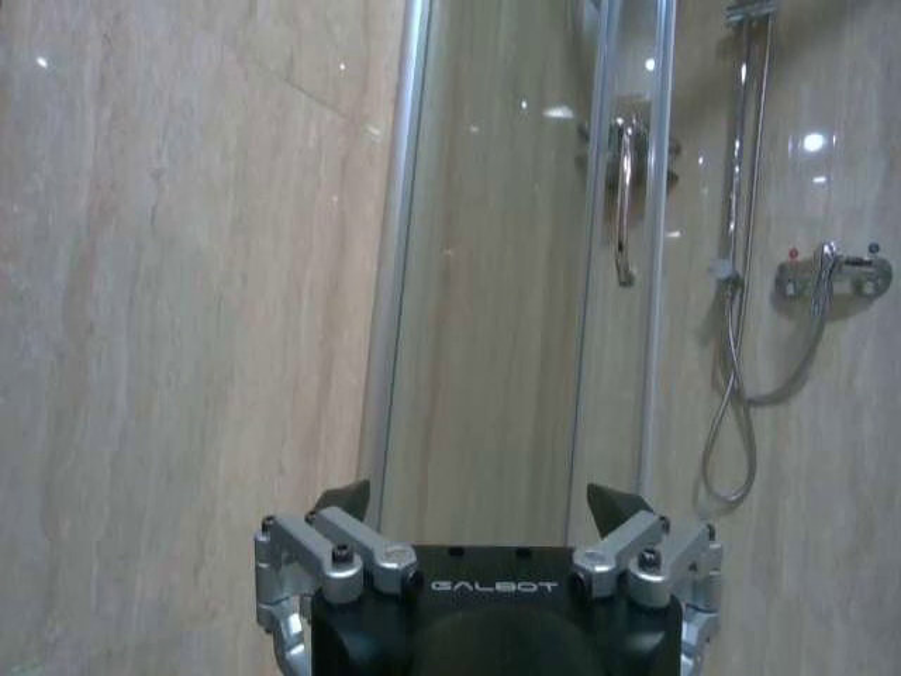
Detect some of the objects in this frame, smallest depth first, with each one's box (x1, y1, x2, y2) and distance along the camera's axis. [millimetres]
- glass shower door: [567, 0, 680, 542]; 539 mm
- chrome door handle: [615, 117, 638, 287]; 553 mm
- glass shower door: [380, 0, 657, 544]; 646 mm
- silver shower hose: [701, 15, 840, 508]; 1153 mm
- chrome shower rail: [701, 1, 776, 508]; 1155 mm

